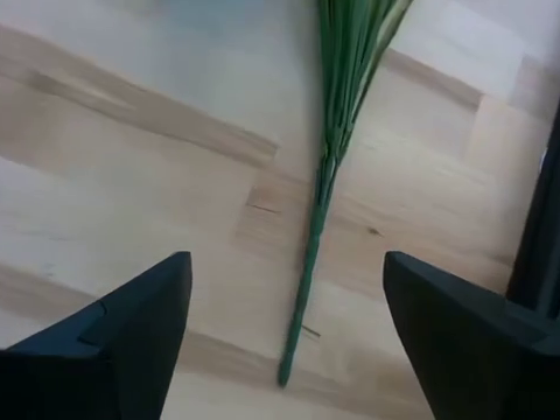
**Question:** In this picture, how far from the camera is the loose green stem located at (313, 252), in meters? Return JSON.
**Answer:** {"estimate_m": 0.189}

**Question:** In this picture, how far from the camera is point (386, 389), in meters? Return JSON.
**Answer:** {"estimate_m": 0.193}

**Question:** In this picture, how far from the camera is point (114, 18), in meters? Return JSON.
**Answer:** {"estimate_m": 0.179}

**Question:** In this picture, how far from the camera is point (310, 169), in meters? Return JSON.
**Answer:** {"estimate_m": 0.193}

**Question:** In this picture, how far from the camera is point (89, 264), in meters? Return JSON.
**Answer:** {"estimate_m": 0.169}

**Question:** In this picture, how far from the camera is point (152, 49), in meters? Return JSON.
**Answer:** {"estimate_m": 0.181}

